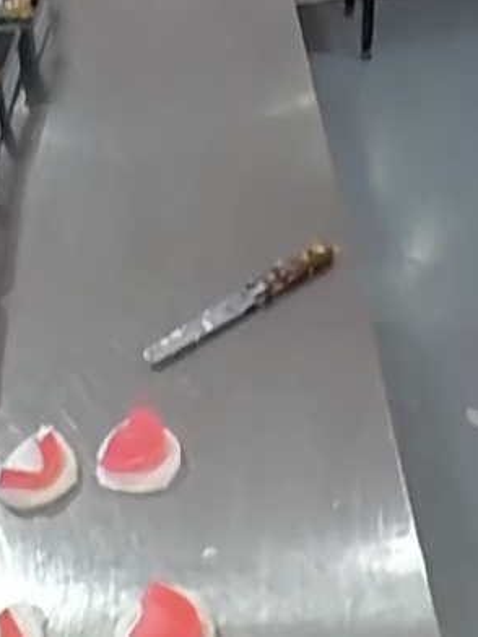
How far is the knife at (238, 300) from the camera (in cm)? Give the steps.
Opposite edges: (145, 361), (333, 245)
True size parallel to the image plane ≈ 23.3 cm
Size in pixels = sqrt((333 - 145)^2 + (361 - 245)^2) = 221 px
Focal length ≈ 930 px
Depth = focal length * true size / size in pixels = 930 * 23.3 / 221 = 98.0 cm
